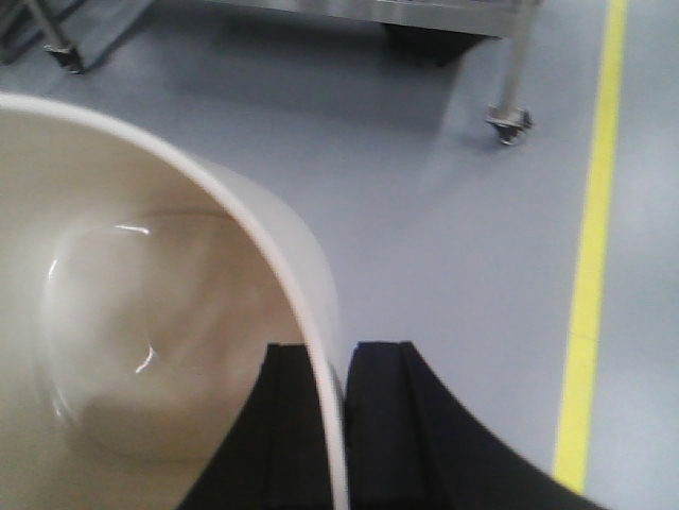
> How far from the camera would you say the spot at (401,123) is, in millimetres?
1572
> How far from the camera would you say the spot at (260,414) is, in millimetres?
93
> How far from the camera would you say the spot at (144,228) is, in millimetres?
194
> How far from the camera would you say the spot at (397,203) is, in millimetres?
1392
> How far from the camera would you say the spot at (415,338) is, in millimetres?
1156
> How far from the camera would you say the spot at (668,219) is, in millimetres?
1251
